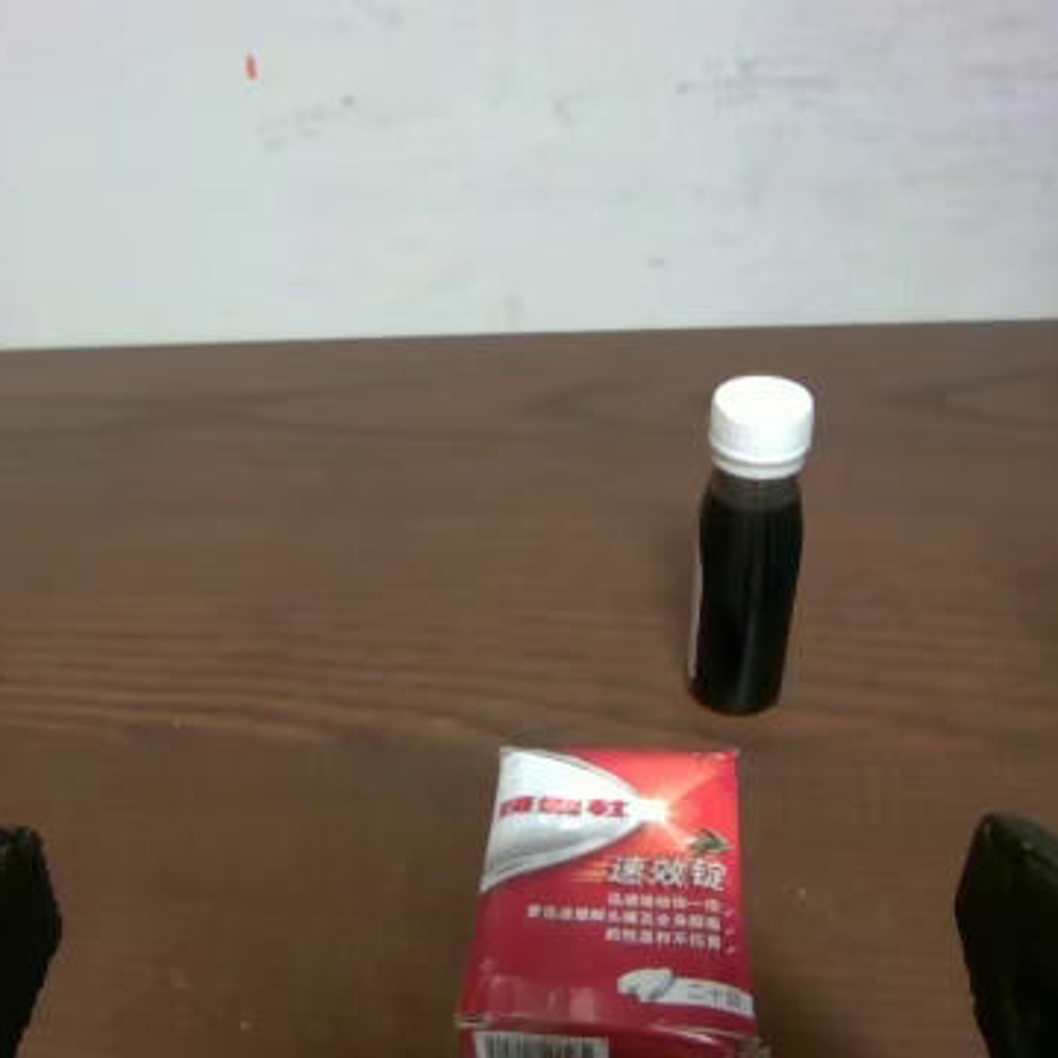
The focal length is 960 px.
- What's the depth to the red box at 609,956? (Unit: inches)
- Maybe 7.7 inches.
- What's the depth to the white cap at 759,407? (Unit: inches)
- Maybe 10.8 inches.
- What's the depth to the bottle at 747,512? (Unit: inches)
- Maybe 11.4 inches.
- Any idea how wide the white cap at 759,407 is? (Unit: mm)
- Looks like 29 millimeters.
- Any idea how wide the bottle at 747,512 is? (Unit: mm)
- I'd put it at 32 millimeters.
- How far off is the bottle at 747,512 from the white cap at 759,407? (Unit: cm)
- That's roughly 3.4 centimeters.
